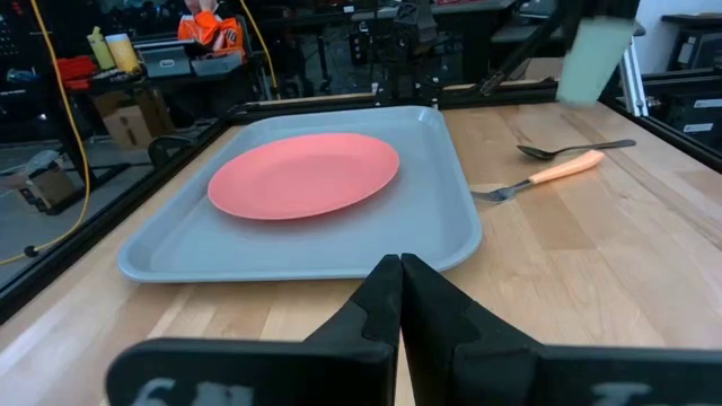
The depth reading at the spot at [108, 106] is 313 cm.
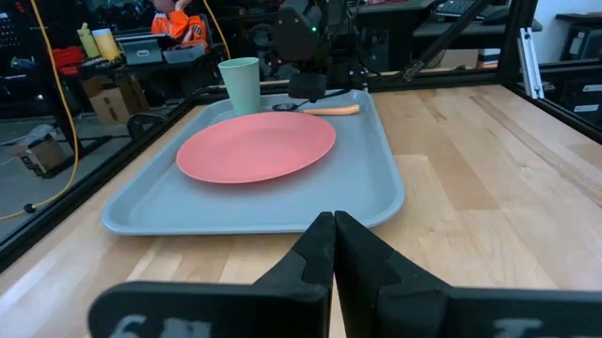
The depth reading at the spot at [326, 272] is 6 cm.
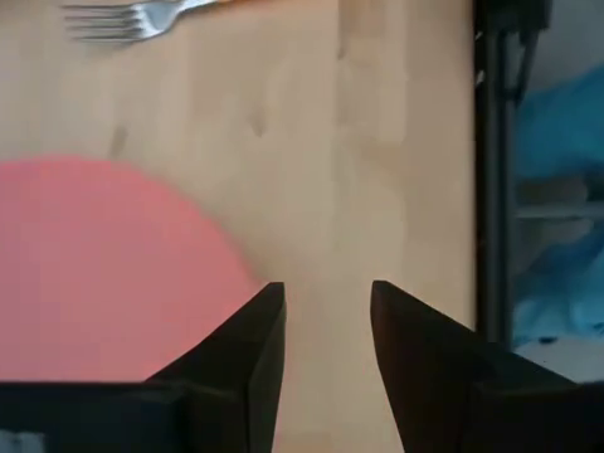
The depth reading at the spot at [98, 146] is 25 cm.
